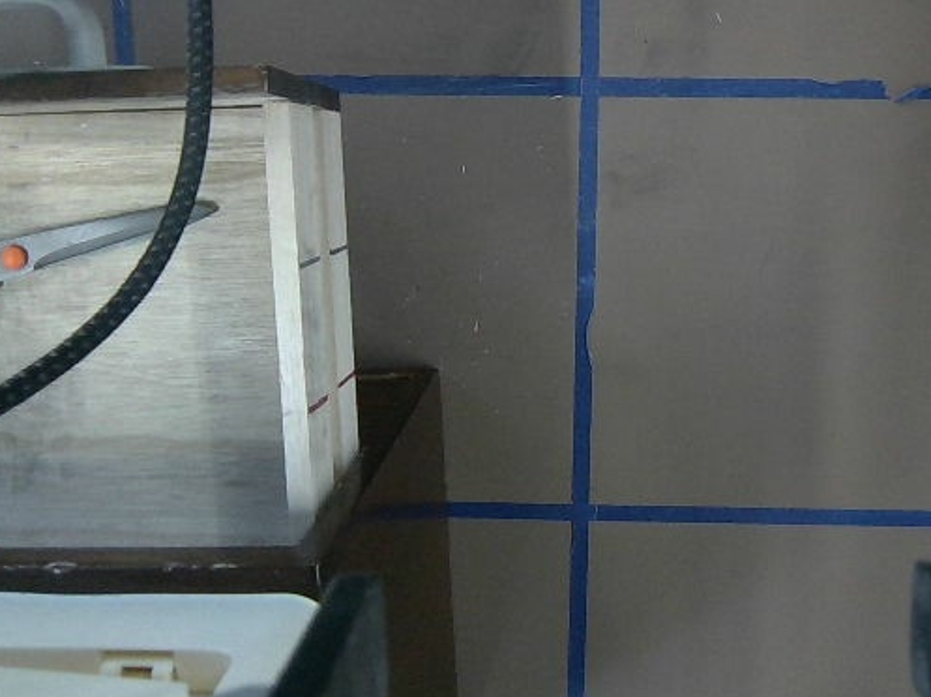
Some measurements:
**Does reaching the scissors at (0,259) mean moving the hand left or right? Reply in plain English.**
Left, that's it.

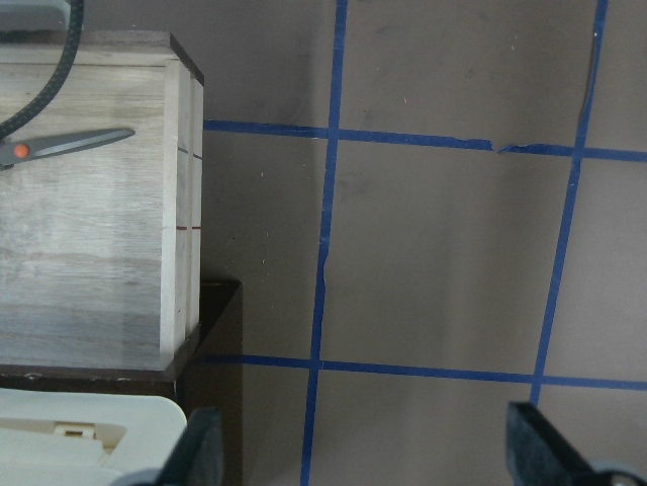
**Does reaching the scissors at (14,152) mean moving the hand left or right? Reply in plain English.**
Left, that's it.

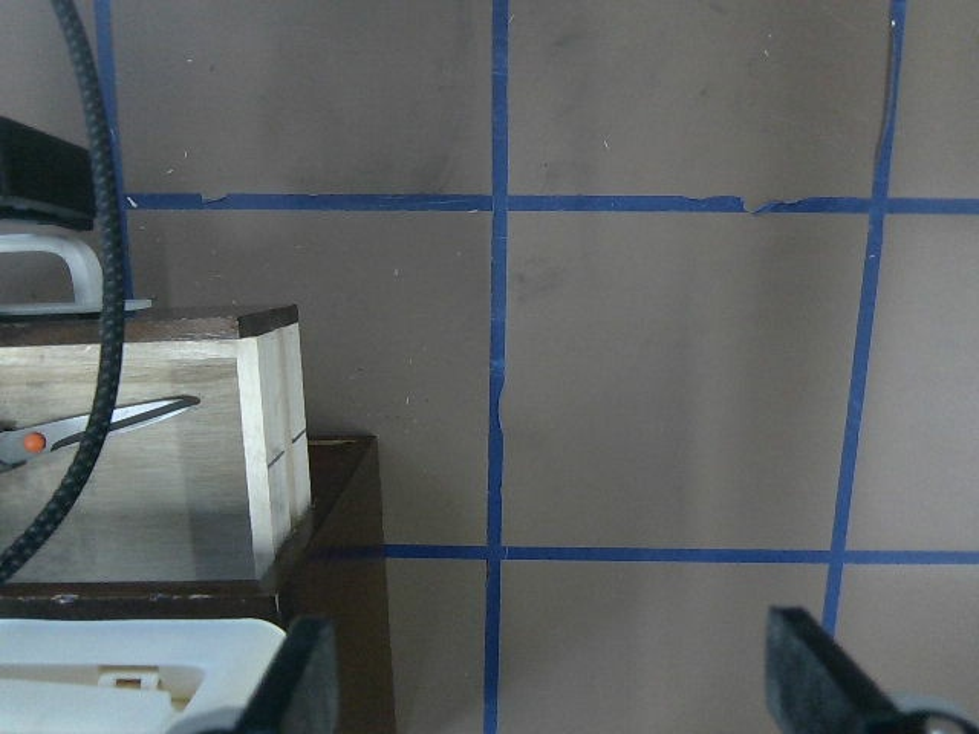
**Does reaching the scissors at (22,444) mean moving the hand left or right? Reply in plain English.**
Left, that's it.

